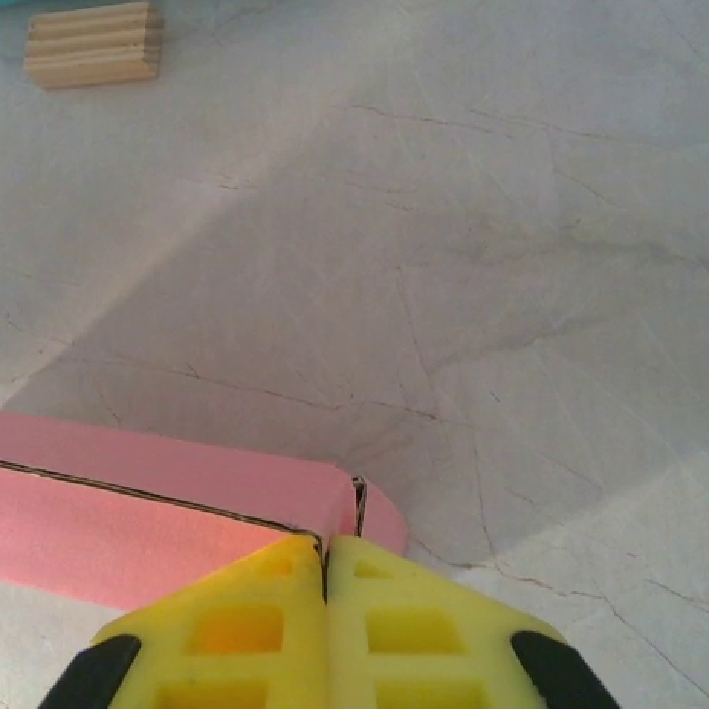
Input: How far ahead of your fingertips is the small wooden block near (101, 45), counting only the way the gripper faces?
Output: 22 centimetres in the pointing direction.
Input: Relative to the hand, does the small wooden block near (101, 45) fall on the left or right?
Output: Hmm, left.
